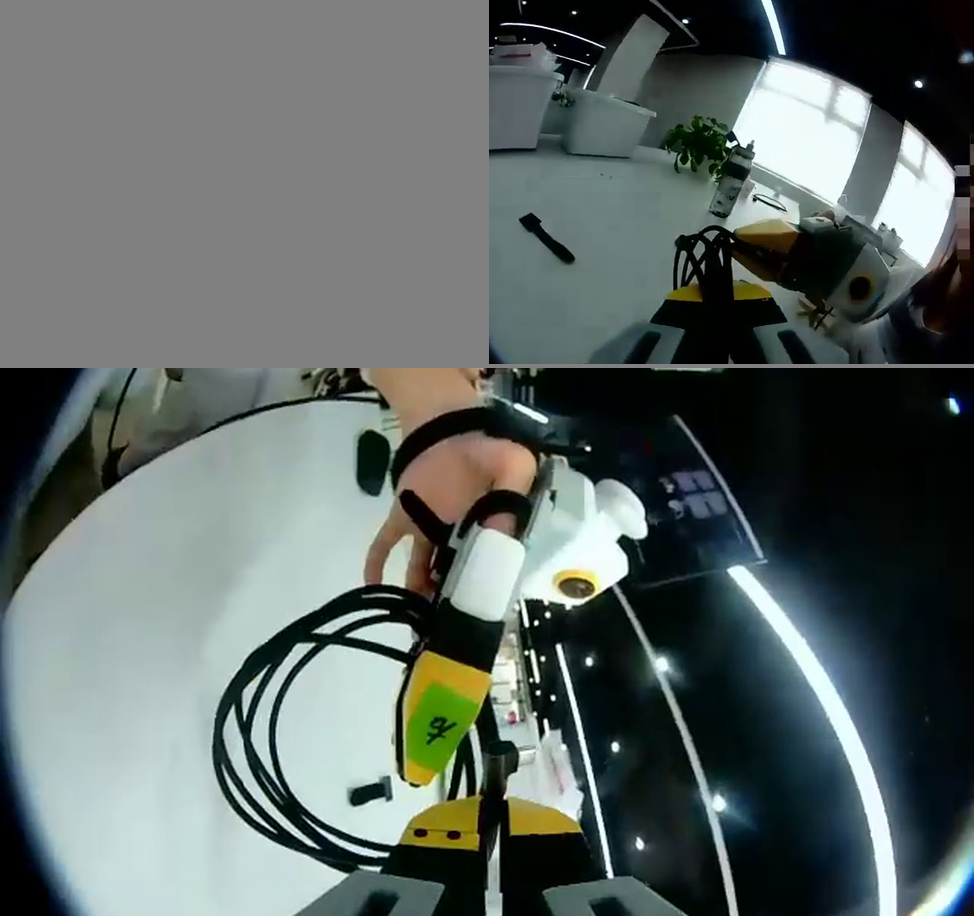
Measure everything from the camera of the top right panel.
The camera sees the potted plant located at (698, 143) at a depth of 83.5 centimetres.
For the bottle located at (731, 184), the width is 7.1 centimetres.
Of the bottle located at (731, 184) and the desk located at (572, 202), the one farther from the camera is the bottle.
